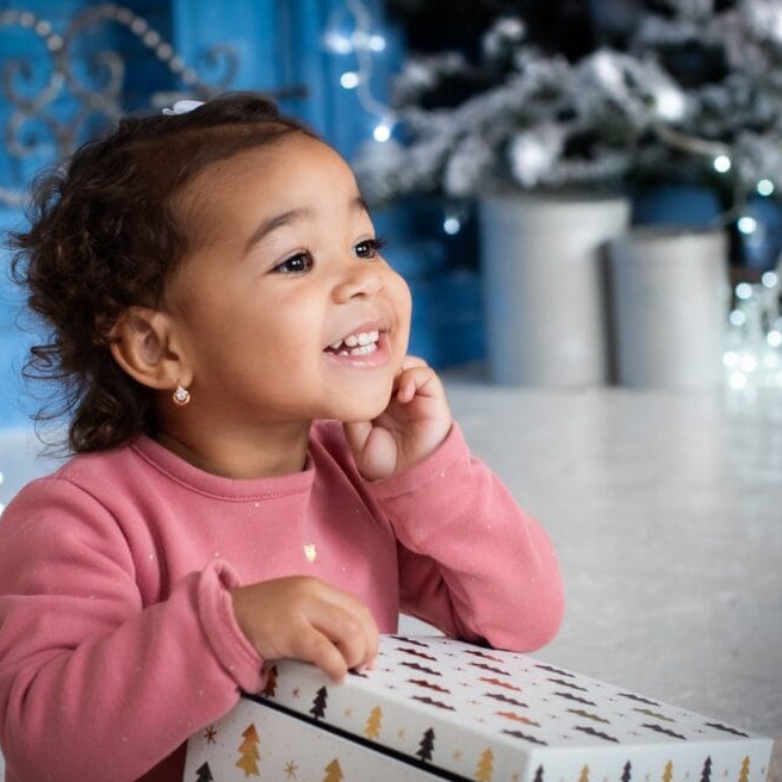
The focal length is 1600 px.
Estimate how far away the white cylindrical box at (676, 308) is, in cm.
344.5
